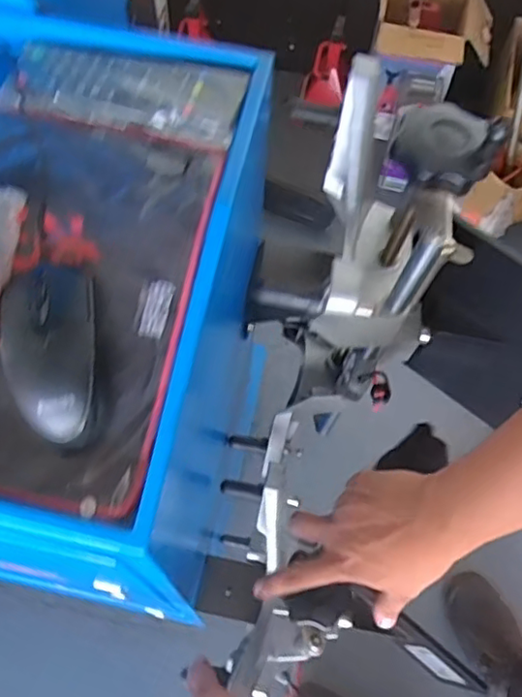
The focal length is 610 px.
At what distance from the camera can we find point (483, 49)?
1.450 metres

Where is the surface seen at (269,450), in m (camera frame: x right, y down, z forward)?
(0.010, 0.119, 0.711)

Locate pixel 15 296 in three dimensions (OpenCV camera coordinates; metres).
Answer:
(-0.155, -0.033, 0.385)

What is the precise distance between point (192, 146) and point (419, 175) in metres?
0.155

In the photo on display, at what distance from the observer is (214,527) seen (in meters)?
0.966

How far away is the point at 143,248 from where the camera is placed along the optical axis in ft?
1.294

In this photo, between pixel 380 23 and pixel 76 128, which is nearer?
pixel 76 128

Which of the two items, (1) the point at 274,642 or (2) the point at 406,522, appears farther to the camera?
(1) the point at 274,642

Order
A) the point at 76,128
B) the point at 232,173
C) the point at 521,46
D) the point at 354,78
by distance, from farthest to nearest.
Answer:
1. the point at 521,46
2. the point at 354,78
3. the point at 76,128
4. the point at 232,173

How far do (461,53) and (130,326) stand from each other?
50.78 inches

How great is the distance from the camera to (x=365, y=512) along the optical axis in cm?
46.9

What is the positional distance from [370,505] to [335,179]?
0.287 meters

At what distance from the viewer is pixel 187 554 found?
0.730m

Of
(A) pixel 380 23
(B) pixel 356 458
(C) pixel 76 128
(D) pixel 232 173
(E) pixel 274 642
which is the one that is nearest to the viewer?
(D) pixel 232 173

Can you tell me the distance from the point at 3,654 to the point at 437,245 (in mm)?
1140

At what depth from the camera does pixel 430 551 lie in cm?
44.0

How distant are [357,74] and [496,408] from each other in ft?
1.338

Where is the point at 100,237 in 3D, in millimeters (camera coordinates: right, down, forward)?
(-105, -72, 398)

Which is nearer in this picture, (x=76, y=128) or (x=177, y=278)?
(x=177, y=278)

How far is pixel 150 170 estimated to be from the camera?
41.4 cm

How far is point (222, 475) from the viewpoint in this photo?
691mm

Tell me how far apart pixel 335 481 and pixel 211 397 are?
1.646 feet

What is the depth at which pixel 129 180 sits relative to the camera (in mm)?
413
